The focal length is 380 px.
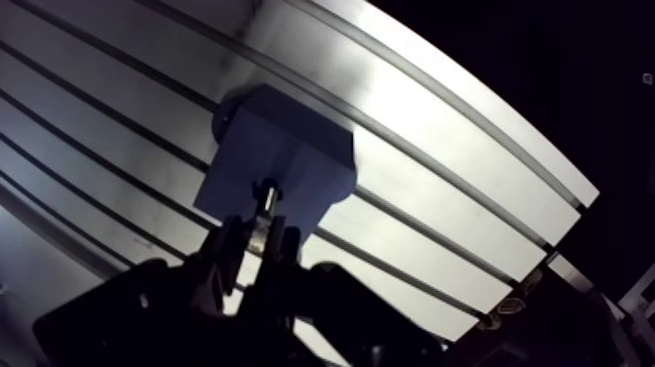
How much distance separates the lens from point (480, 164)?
276 millimetres

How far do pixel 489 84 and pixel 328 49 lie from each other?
4.79 inches

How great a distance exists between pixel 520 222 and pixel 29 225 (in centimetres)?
51.5

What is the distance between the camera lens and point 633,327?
5.211 feet

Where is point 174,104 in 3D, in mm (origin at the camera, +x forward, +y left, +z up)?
(271, 117, 70)

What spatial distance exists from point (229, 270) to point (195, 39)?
18.4 centimetres

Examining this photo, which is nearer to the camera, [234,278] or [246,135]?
[234,278]

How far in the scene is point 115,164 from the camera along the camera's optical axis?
29.8cm

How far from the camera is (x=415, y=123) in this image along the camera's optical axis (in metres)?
0.265

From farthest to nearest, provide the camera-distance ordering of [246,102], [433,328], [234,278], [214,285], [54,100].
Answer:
[433,328]
[54,100]
[246,102]
[234,278]
[214,285]

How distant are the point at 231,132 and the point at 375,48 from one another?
12.1 centimetres

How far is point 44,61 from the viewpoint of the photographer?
0.254 meters

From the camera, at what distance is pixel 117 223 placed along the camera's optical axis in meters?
0.328

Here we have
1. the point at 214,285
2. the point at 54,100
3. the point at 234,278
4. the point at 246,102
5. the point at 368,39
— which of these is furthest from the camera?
the point at 54,100

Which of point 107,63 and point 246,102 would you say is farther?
point 107,63

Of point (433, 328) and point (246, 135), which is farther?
point (433, 328)

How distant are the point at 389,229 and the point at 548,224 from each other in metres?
0.150

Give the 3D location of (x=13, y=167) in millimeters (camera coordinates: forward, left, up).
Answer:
(309, 346, 29)

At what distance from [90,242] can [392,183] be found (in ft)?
1.045

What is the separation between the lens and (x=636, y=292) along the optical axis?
1504 millimetres

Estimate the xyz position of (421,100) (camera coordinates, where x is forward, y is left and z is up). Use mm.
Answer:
(257, -70, 67)

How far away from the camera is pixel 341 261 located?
0.327 m

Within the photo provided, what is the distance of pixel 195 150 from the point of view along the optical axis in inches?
11.32
